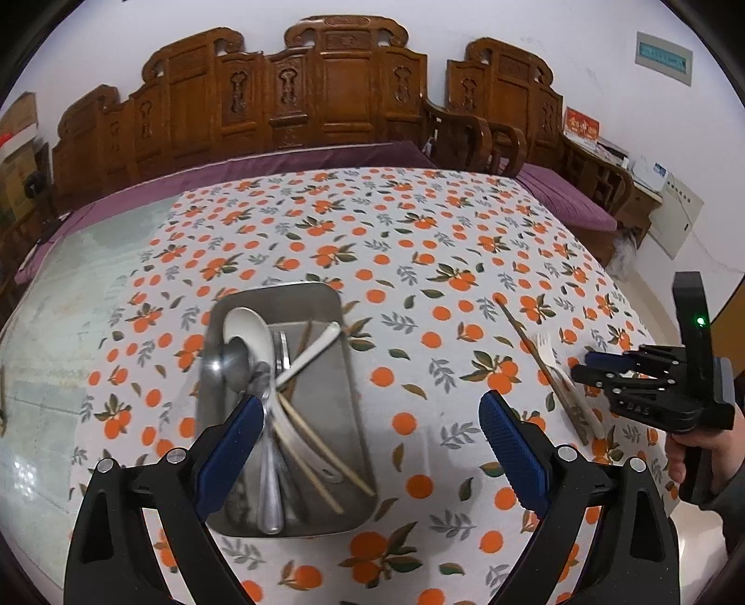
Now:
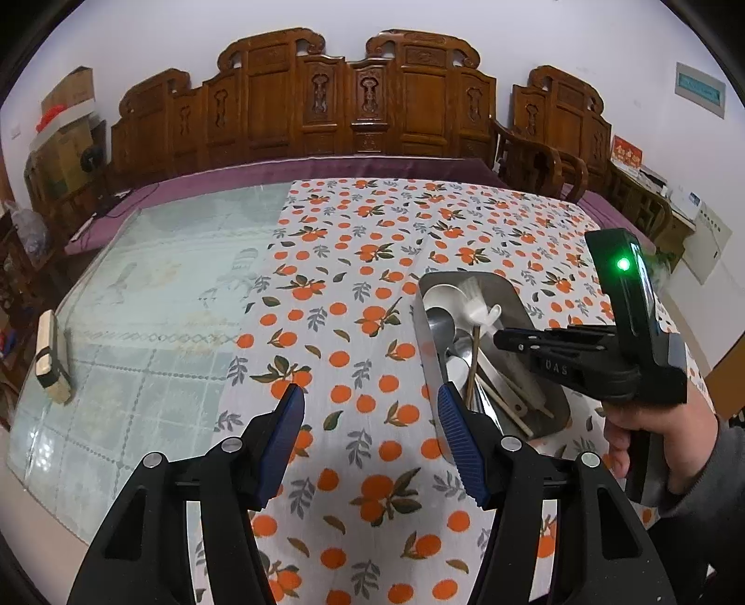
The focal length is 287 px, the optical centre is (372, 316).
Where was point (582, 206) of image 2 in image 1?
[522, 181]
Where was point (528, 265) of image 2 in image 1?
[412, 258]
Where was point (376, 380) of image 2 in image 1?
[178, 424]
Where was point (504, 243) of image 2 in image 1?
[386, 233]
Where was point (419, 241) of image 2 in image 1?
[273, 245]
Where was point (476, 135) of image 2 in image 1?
[405, 116]
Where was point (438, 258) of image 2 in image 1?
[287, 264]
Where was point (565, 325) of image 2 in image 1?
[452, 338]
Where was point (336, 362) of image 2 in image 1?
[150, 402]
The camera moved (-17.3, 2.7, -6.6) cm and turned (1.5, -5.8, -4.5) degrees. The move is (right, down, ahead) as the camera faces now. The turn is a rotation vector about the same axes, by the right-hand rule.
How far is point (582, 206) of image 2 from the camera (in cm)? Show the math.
Same point in image 1: (522, 181)
Lens distortion: too large to triangulate
Estimated depth ≈ 87.6 cm
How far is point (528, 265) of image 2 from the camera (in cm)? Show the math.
Same point in image 1: (412, 258)
Lens distortion: too large to triangulate
Estimated depth ≈ 43.8 cm
